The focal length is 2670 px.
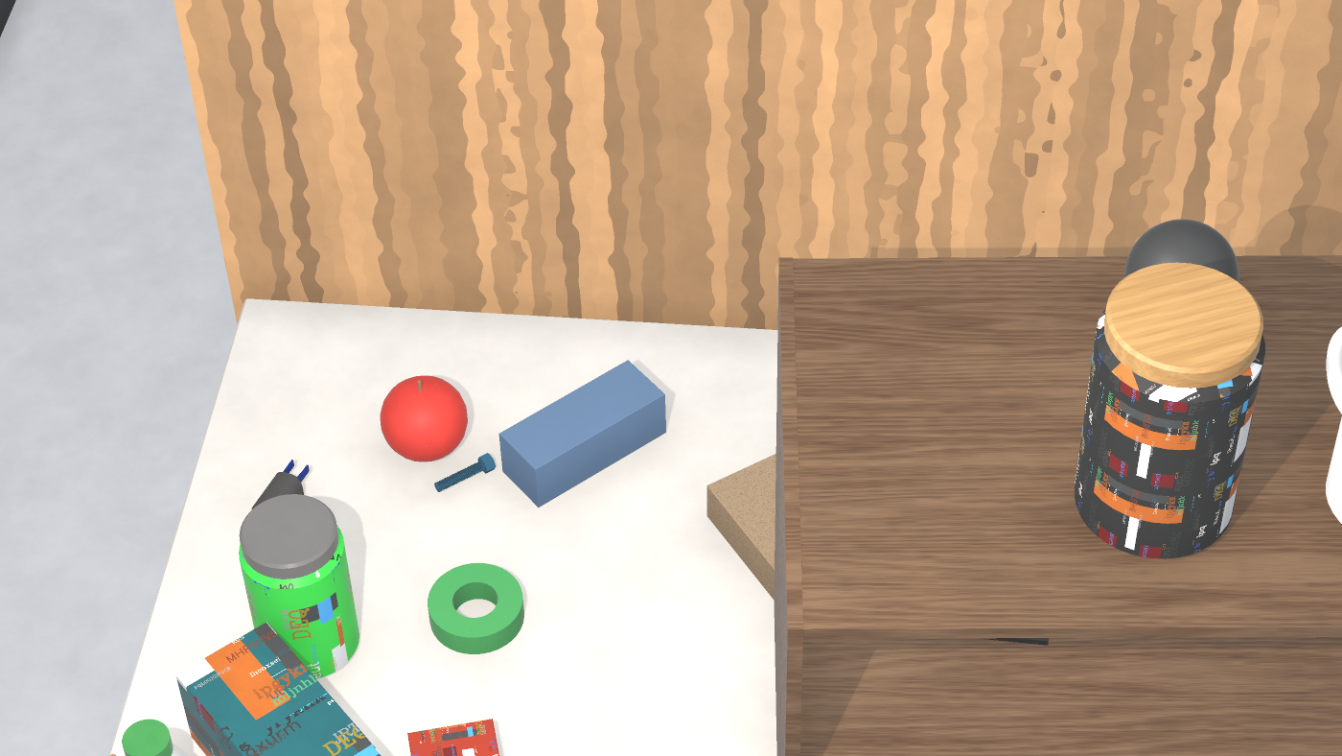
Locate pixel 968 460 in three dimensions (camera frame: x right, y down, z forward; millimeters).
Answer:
(171, 48, 1529)

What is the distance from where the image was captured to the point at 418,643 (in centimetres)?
187.6

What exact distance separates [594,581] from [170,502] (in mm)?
1028

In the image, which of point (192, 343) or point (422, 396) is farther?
point (192, 343)

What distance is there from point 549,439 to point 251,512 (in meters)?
0.25

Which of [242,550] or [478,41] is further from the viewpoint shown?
[478,41]

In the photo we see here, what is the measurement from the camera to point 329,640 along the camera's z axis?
1827 millimetres

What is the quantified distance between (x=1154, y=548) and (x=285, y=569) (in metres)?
0.60

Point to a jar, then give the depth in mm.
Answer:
(1168, 410), 1383 mm

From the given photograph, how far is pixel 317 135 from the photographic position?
6.500 ft

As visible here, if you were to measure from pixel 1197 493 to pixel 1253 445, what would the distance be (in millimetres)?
116

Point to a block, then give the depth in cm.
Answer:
(583,433), 195.2 cm

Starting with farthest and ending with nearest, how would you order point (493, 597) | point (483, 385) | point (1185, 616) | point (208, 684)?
point (483, 385) → point (493, 597) → point (208, 684) → point (1185, 616)

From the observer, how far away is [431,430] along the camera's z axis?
1953mm

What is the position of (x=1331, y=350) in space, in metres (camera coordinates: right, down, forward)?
(0.373, -0.015, 1.506)

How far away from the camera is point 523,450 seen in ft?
6.37

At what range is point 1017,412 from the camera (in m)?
1.55

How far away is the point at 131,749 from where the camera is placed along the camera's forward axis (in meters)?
1.67

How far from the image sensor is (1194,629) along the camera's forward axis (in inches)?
56.85
